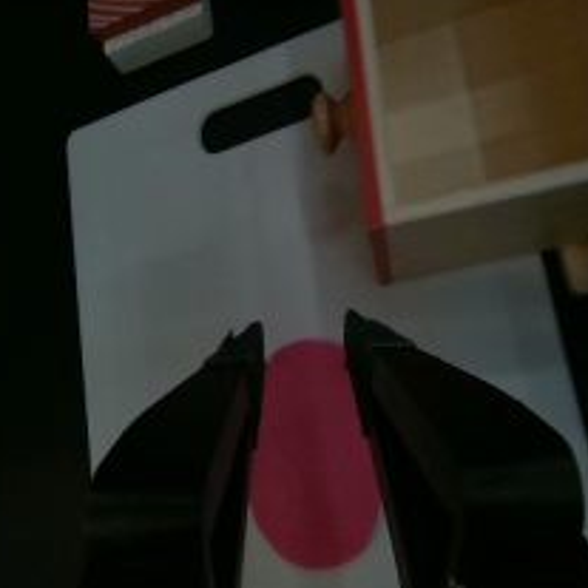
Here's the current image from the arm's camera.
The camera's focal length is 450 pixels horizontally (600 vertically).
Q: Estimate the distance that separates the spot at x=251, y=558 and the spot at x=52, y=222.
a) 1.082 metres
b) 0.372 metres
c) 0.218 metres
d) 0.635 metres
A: c
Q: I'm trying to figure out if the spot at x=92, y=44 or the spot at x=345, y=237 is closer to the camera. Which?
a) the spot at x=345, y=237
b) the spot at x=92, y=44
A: a
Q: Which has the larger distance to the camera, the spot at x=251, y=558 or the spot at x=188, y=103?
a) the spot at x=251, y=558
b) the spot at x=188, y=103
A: b
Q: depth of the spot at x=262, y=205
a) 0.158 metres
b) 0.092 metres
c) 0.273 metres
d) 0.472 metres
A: c
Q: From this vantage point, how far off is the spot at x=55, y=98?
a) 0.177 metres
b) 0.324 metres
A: b
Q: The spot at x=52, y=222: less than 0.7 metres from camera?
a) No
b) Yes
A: b
